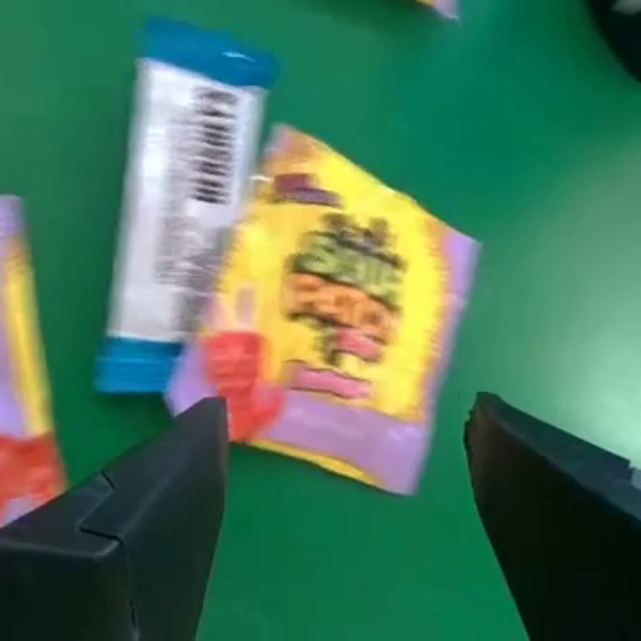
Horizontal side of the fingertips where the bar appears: left
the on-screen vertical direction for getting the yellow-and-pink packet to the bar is up
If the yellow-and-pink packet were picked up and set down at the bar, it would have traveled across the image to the left.
